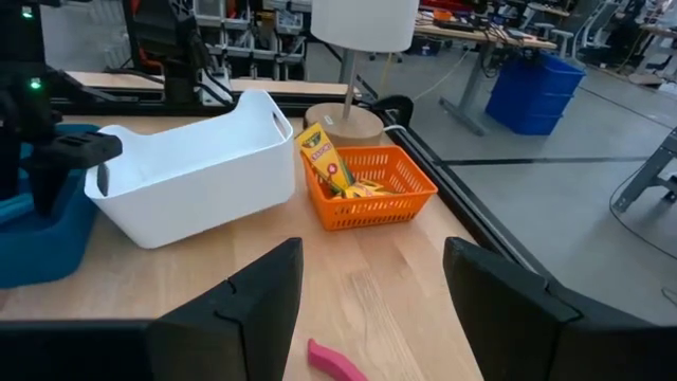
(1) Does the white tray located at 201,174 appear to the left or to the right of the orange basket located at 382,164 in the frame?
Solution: Left.
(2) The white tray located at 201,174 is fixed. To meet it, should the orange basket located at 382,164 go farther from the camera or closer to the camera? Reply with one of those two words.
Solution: Closer.
